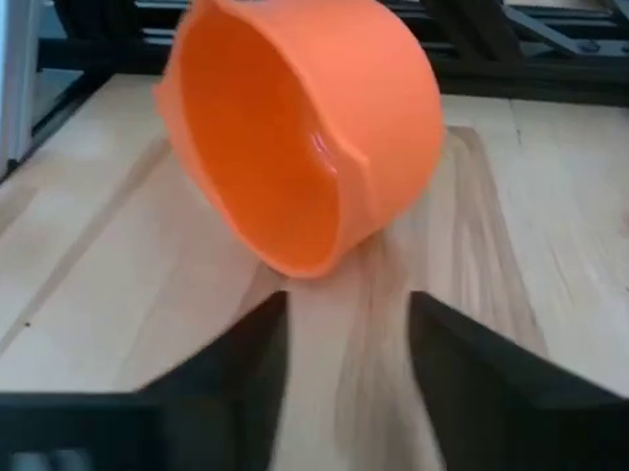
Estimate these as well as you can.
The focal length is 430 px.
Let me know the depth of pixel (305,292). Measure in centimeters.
I'd say 14.4 centimeters.

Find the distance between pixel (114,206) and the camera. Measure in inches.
6.9 inches or so.

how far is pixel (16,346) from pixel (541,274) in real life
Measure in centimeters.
Close to 17.5 centimeters.

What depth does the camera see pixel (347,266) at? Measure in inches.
Close to 6.0 inches.

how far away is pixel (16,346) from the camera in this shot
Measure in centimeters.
About 13.1 centimeters.

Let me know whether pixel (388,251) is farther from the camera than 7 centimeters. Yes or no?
Yes

